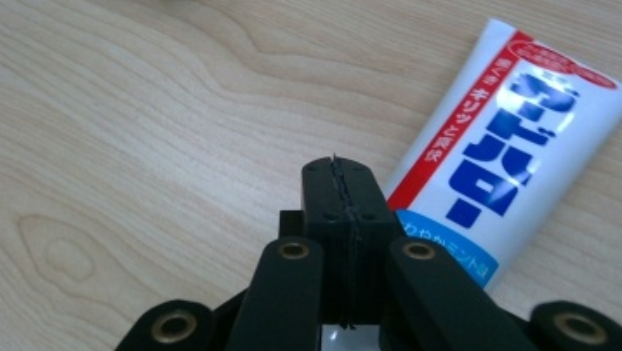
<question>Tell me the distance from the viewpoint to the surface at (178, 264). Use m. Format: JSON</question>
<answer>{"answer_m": 0.141}</answer>
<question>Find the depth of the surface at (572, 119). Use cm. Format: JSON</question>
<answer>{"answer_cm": 12.8}</answer>
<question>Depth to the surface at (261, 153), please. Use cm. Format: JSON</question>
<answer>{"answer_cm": 15.5}</answer>
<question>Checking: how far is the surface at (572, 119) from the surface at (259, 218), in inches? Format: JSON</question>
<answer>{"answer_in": 4.5}</answer>
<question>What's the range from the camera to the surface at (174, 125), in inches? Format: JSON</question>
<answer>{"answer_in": 6.5}</answer>
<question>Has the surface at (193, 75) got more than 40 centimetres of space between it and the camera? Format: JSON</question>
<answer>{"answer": false}</answer>
